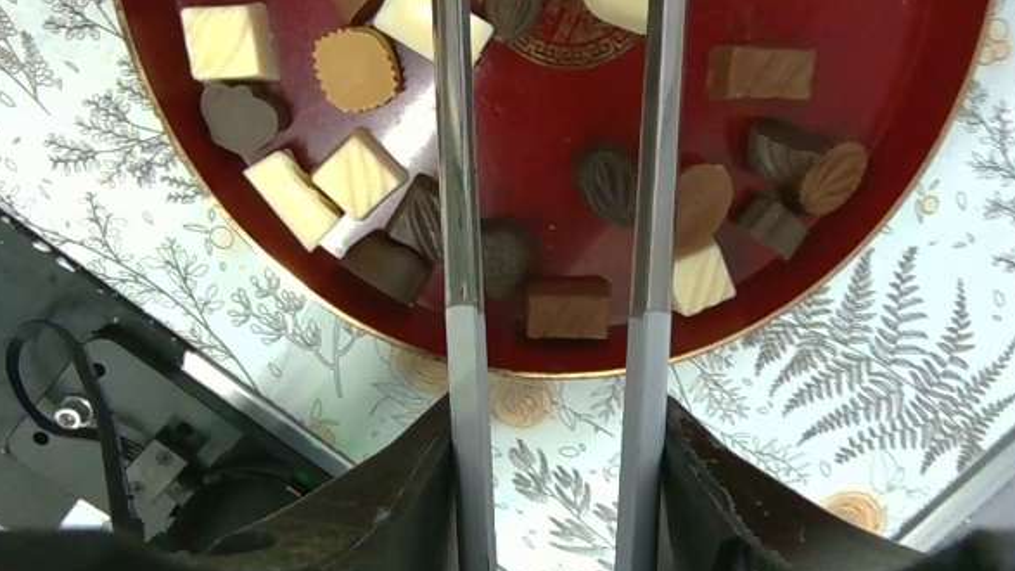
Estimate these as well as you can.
[INFO] the cream cube at (229, 32) grasp width: 27 millimeters.
[INFO] the cream cube at (229, 32) range from camera: 251 millimeters.
